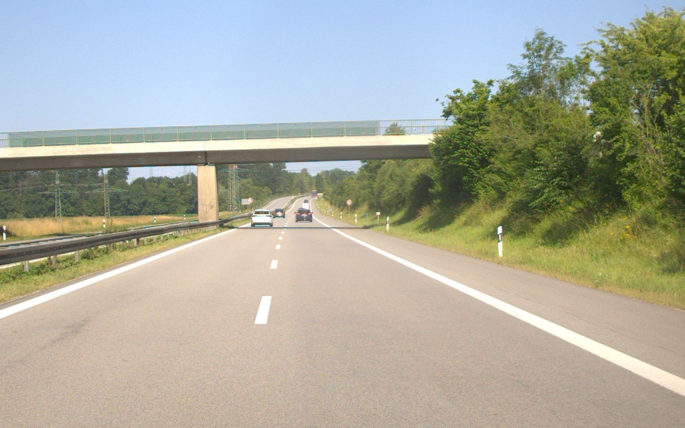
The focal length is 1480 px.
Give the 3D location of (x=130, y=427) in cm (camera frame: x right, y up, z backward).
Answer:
(-144, -144, -1001)

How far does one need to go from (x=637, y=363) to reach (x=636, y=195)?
1401 inches

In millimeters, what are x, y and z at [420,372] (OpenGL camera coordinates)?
(721, -1448, -13645)

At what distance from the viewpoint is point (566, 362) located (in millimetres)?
14419

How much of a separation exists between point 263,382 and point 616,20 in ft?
135

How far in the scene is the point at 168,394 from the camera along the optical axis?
38.9 feet

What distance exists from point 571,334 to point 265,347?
3.84 meters

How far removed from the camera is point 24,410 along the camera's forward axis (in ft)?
35.7

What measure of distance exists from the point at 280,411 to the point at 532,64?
60.1 m

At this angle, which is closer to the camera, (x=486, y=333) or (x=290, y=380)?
(x=290, y=380)

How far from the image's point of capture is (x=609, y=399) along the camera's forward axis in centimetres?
1177

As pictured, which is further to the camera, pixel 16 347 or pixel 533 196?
pixel 533 196

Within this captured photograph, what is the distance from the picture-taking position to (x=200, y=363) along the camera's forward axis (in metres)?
14.2

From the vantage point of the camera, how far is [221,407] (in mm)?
11109

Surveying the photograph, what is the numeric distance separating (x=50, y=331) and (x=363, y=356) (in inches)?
181

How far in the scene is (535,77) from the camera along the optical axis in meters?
70.2

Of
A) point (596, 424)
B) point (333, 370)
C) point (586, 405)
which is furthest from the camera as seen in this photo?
point (333, 370)

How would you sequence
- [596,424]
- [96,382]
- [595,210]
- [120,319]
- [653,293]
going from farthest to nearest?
[595,210], [653,293], [120,319], [96,382], [596,424]

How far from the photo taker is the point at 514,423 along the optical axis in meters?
10.4

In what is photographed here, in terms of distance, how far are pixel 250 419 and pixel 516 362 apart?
4.54m

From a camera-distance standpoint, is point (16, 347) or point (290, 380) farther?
point (16, 347)

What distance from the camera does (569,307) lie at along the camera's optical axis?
22167 millimetres

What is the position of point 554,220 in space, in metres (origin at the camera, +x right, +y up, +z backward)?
(8.07, -0.24, -56.32)
